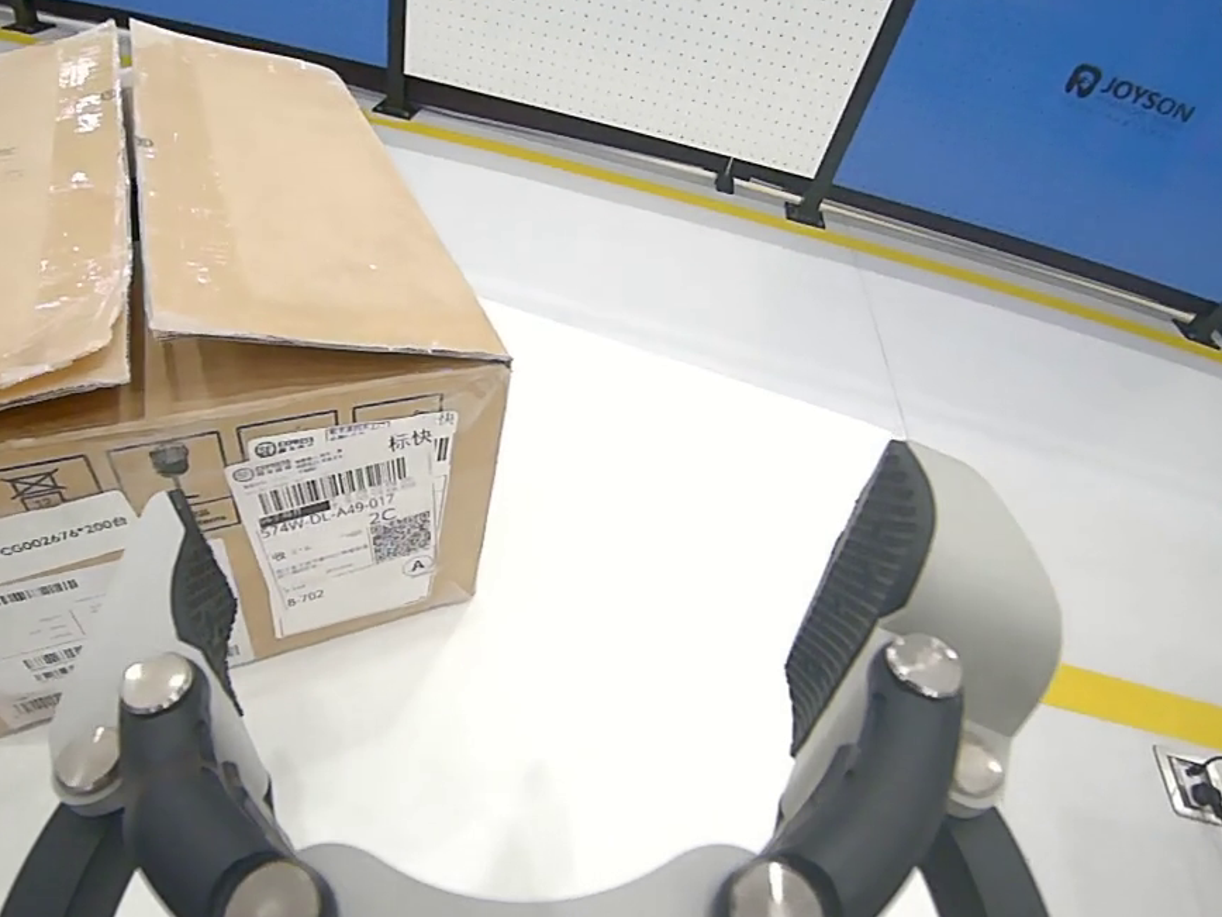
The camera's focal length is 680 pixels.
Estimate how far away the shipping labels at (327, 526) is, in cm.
26.4
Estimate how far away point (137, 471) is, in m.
0.223
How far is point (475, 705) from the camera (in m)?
0.332
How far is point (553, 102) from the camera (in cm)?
227.3
